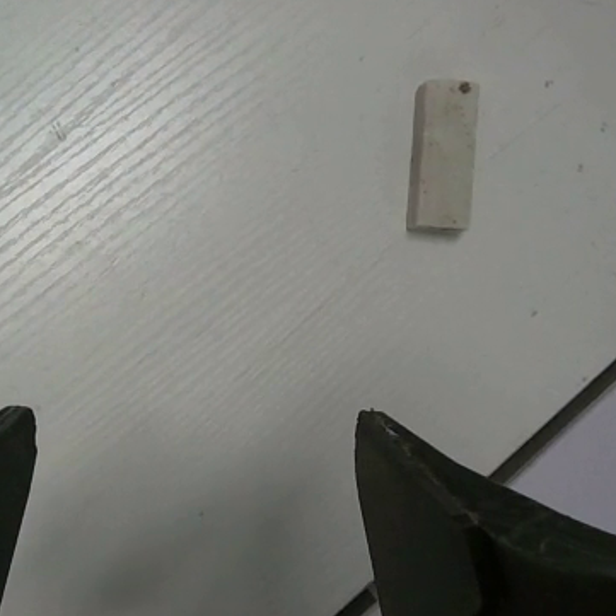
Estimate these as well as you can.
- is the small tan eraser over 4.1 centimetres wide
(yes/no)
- No
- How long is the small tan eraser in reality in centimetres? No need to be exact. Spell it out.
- Five centimetres
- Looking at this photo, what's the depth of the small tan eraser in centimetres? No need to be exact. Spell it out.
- Twenty-four centimetres
